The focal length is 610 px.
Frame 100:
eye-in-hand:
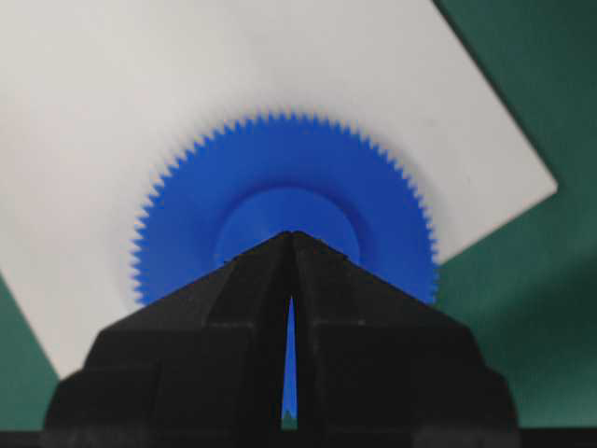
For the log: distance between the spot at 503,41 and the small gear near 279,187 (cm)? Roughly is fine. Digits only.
13

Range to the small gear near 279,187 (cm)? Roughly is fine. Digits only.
26

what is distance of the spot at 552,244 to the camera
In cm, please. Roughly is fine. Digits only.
27

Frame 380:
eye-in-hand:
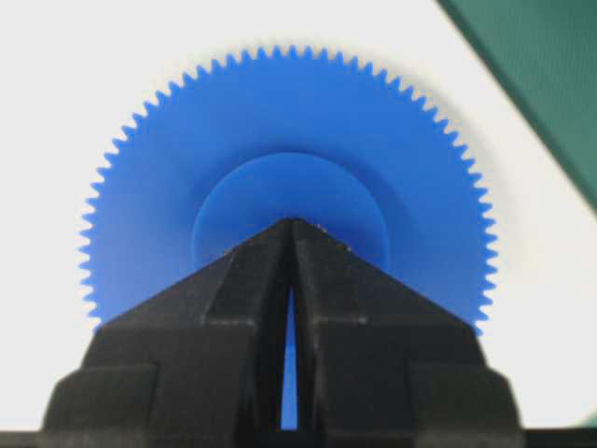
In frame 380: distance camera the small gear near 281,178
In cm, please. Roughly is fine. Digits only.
17

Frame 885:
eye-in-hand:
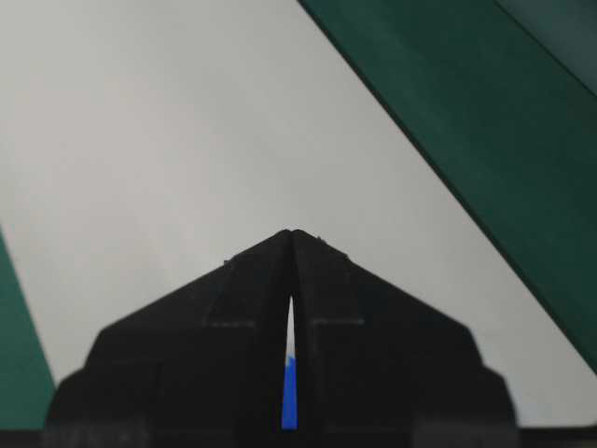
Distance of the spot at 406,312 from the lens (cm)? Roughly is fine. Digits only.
9

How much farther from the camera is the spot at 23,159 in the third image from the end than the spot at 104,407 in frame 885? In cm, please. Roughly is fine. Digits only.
21

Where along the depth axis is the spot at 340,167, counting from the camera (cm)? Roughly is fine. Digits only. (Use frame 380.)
17

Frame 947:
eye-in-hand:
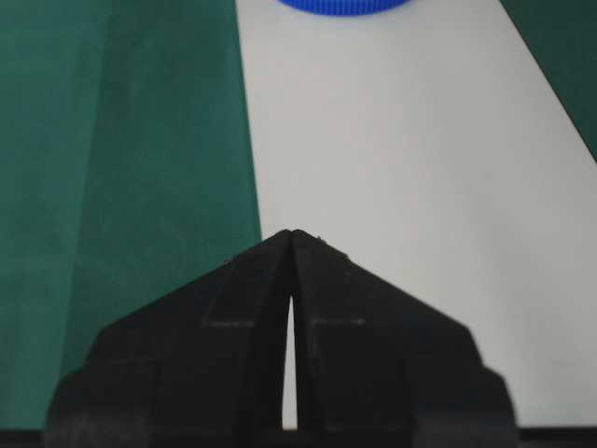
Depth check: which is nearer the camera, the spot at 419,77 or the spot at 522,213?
spot at 522,213

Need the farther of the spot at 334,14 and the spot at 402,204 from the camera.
spot at 334,14

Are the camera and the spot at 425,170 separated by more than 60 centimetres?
nope

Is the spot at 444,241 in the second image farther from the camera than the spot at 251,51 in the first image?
nope

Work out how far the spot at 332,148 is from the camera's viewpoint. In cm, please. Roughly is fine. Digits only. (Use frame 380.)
17

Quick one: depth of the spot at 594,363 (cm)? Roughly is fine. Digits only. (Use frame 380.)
19

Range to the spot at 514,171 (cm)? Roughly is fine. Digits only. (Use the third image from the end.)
19

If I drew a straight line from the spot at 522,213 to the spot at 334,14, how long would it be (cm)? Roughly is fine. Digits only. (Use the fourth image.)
23

